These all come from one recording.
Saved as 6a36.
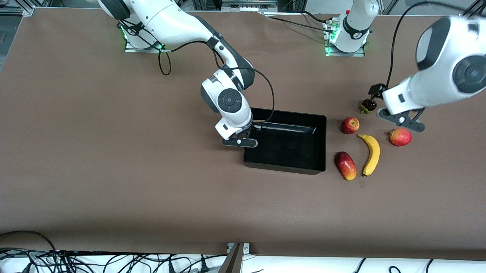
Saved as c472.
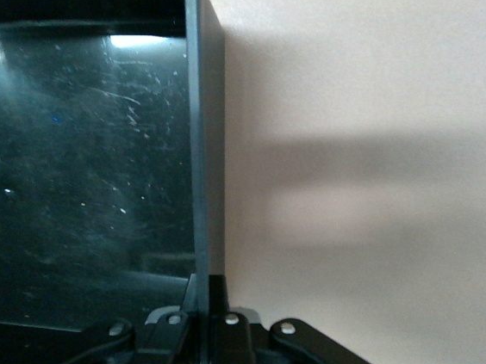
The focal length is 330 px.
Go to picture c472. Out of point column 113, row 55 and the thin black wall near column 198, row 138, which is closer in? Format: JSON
{"answer": "thin black wall near column 198, row 138"}

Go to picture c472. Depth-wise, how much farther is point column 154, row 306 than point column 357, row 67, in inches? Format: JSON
{"answer_in": 2.4}

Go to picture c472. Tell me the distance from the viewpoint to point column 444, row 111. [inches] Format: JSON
{"answer_in": 7.6}

